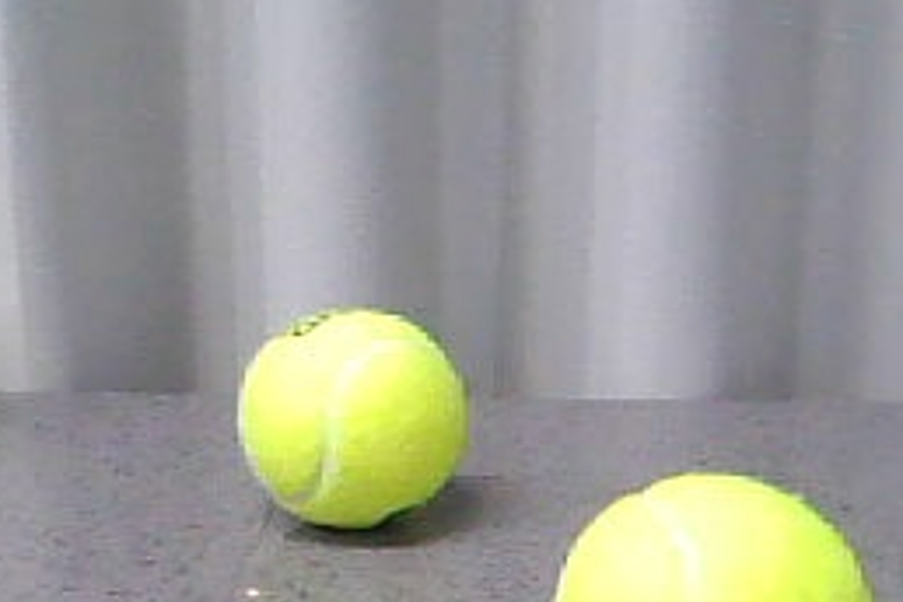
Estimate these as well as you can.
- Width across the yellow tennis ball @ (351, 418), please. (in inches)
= 2.6
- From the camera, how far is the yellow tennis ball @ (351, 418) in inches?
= 19.2
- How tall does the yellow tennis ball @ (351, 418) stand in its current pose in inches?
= 2.4
